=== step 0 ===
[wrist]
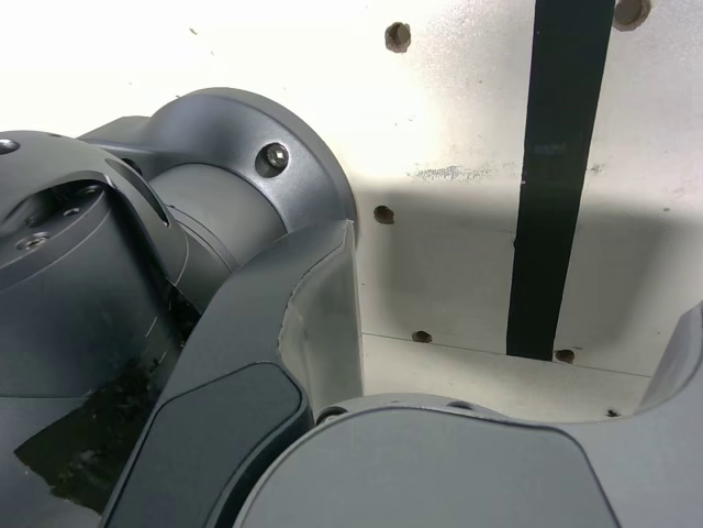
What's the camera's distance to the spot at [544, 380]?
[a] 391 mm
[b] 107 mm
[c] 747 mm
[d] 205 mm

d

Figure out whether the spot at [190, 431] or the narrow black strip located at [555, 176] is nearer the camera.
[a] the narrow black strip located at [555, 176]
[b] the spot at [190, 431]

b

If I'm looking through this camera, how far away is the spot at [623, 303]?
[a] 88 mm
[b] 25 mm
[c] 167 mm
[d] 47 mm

c

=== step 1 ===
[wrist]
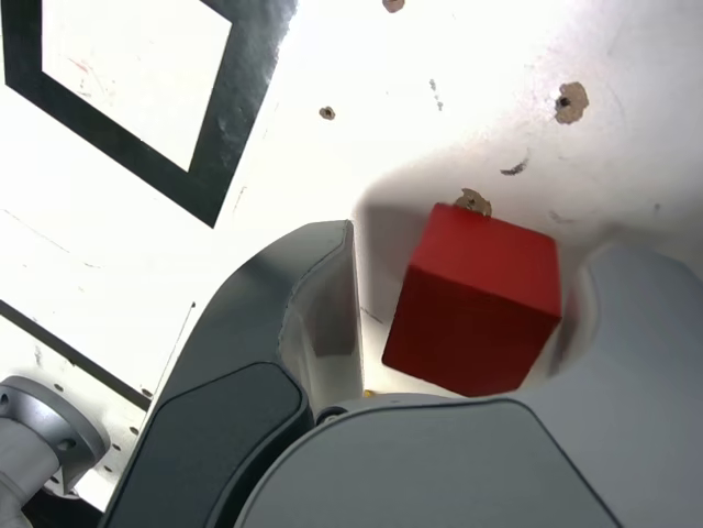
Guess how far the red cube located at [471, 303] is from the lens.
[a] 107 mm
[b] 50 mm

a

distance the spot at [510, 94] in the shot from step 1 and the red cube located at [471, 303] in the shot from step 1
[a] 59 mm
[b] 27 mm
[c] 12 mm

a

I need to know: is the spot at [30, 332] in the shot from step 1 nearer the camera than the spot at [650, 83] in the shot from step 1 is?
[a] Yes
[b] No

b

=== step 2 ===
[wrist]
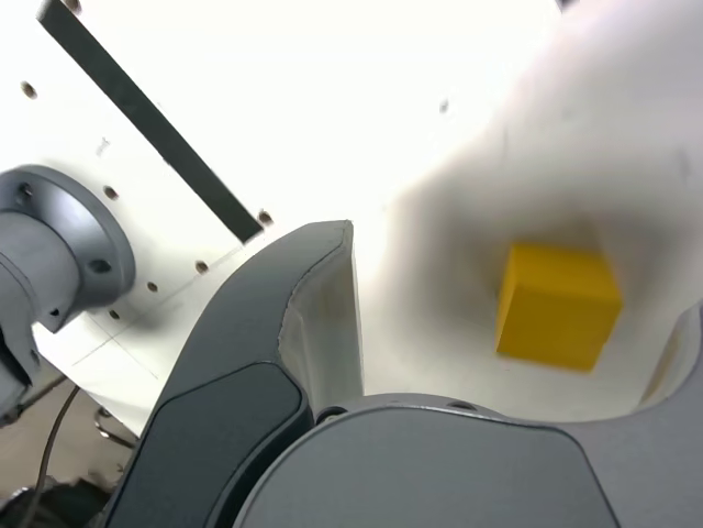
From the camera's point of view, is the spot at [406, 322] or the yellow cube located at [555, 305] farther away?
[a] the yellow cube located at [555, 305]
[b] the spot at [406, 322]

b

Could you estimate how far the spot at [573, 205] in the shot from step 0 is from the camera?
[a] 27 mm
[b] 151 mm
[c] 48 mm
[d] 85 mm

b

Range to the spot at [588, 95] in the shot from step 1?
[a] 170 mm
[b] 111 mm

b

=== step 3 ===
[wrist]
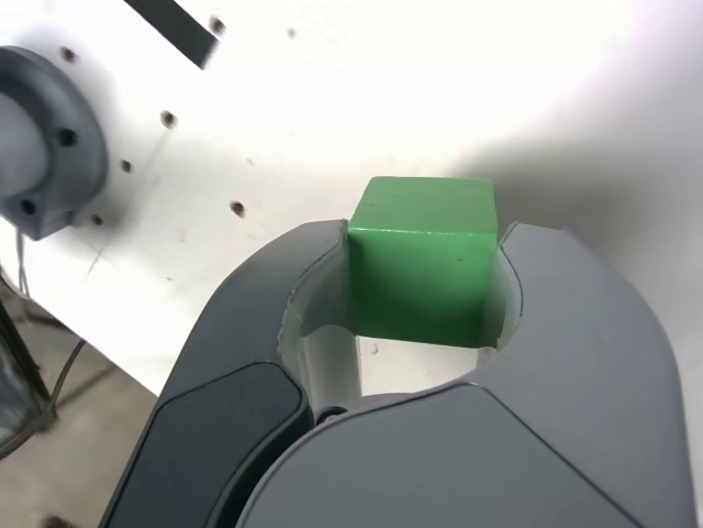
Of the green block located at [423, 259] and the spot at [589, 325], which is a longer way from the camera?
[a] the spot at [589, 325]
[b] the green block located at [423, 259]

b

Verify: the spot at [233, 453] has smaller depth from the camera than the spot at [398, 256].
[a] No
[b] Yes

b

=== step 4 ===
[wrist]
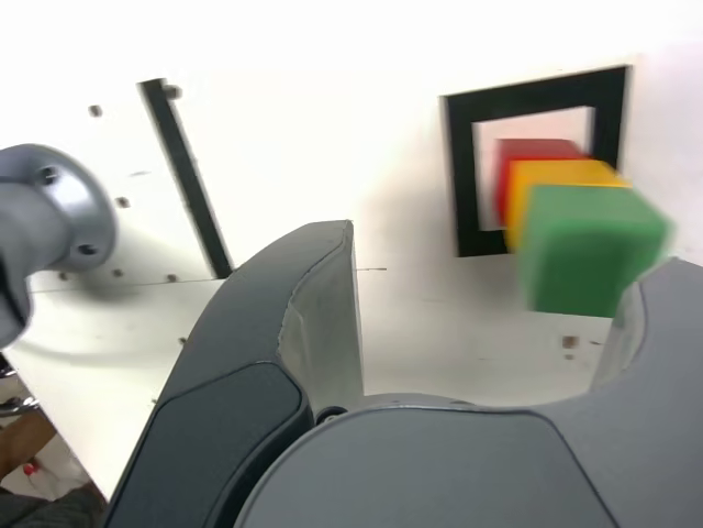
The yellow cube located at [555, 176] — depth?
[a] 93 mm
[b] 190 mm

b

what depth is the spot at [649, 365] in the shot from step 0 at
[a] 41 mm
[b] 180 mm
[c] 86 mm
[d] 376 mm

b

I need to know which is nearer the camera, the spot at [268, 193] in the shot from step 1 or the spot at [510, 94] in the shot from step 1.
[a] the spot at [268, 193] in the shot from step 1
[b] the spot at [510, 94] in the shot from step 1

b

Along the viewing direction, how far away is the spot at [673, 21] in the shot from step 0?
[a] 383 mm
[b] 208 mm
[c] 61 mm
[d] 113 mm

d

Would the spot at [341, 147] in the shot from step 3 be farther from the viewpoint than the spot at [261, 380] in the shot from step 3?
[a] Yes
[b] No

a

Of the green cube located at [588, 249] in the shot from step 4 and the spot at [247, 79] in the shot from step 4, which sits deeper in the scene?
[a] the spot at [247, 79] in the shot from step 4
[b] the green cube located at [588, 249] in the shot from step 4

a

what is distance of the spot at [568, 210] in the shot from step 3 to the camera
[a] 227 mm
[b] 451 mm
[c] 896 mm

a

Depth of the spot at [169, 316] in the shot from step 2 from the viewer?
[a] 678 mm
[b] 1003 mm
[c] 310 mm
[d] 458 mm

c

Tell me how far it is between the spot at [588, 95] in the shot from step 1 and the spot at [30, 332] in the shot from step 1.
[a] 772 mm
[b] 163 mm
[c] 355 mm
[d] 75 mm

c

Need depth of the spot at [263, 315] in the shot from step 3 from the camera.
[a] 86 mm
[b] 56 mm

a

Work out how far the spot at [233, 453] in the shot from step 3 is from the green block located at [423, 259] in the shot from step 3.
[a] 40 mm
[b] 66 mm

b

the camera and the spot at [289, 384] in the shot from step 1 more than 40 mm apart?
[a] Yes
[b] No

a

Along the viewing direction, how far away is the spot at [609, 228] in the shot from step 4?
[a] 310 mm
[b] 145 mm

b

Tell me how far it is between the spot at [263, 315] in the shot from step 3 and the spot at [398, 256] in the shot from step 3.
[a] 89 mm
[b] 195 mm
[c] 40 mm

c

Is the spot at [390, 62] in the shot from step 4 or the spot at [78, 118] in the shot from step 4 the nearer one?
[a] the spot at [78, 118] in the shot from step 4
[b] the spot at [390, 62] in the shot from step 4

b

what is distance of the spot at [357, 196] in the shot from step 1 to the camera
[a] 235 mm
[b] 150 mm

b

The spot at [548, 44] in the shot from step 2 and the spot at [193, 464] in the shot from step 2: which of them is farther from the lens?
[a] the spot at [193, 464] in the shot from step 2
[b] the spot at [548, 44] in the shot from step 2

b

